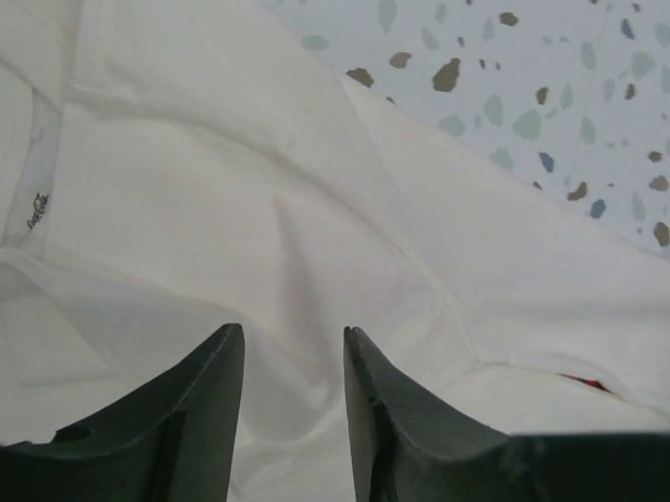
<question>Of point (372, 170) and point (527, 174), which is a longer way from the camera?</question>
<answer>point (527, 174)</answer>
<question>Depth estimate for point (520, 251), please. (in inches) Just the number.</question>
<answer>12.4</answer>
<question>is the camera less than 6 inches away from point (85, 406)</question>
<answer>No</answer>
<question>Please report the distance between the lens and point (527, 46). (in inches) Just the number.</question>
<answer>12.2</answer>
